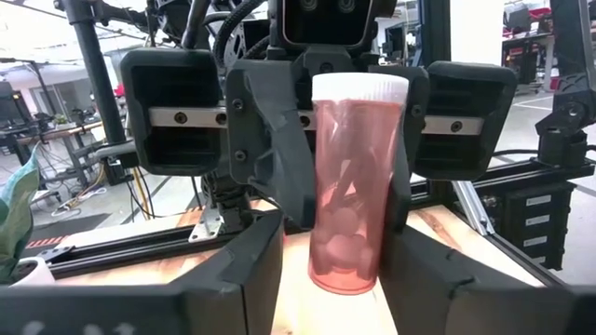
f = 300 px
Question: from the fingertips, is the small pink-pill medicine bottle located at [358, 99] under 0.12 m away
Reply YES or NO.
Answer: YES

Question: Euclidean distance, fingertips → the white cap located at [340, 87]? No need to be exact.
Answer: 2 in.

